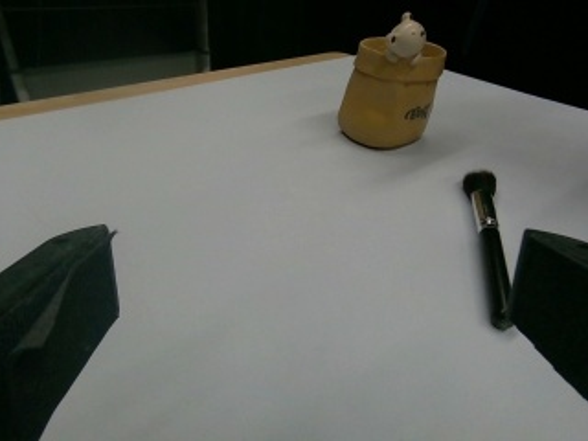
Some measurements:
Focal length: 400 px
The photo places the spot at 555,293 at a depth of 0.080 meters.
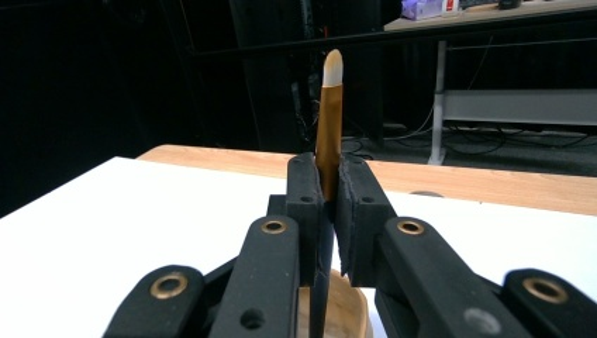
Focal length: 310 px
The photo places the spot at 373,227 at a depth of 0.079 meters.
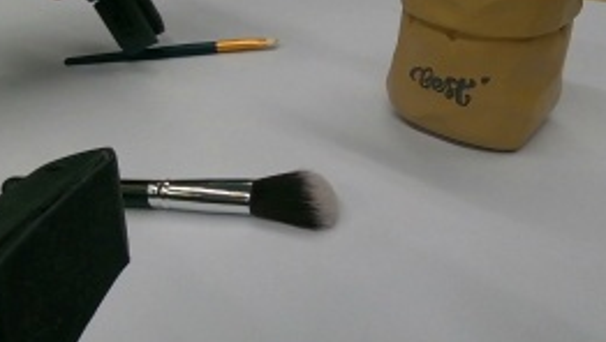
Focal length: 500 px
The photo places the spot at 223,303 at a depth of 0.181 meters.
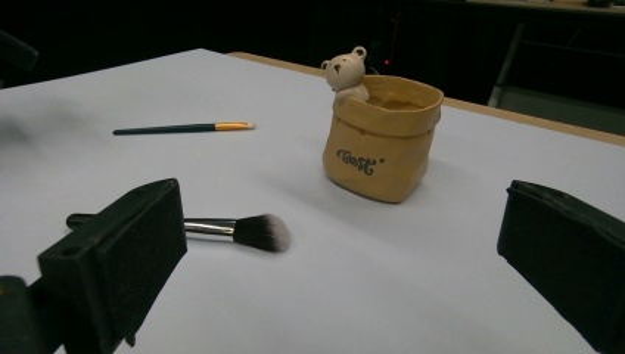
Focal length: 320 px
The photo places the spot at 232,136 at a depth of 0.342 meters.
